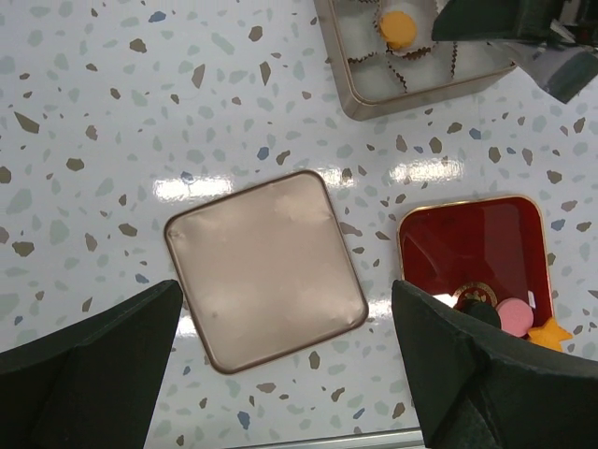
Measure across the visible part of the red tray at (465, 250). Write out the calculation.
Physical size: about 16.2 cm
Opposite edges: (402, 276), (546, 258)
Apparent size = sqrt((546 - 402)^2 + (276 - 258)^2) = 145 px
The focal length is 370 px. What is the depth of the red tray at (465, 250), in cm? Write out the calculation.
Depth = focal length * physical size / apparent size = 370 * 16.2 / 145 = 41.3 cm
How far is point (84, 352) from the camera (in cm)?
8.2
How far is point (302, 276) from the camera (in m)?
0.41
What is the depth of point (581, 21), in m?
0.15
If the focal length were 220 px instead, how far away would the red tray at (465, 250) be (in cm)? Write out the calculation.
Depth = focal length * physical size / apparent size = 220 * 16.2 / 145 = 24.6 cm
